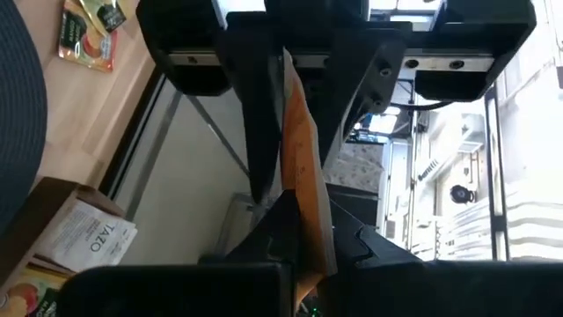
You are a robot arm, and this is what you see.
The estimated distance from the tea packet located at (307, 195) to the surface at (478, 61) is 0.112 m.
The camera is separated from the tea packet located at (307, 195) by 0.088 m.
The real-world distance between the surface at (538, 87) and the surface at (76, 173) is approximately 3.358 m.
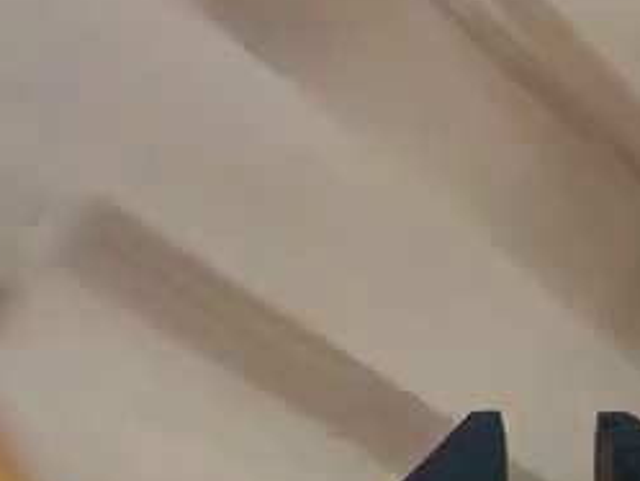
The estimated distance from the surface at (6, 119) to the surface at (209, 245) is 0.047 m.
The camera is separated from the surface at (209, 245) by 0.201 m.
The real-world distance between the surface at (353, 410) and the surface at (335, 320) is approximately 0.025 m.
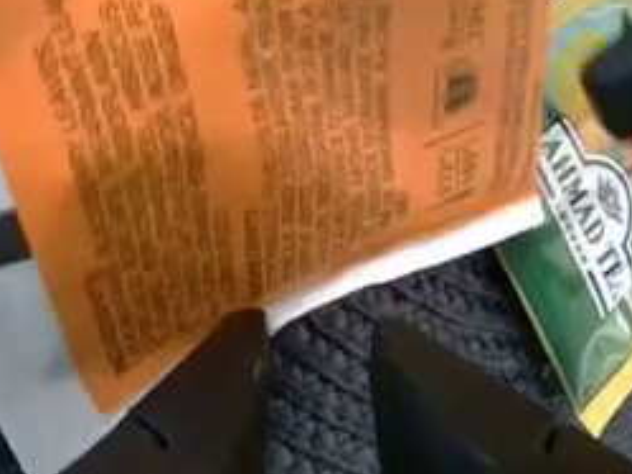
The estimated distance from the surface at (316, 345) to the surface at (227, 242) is 0.027 m.
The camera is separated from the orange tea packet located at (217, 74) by 0.088 m.
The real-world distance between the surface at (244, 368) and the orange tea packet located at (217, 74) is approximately 0.032 m.
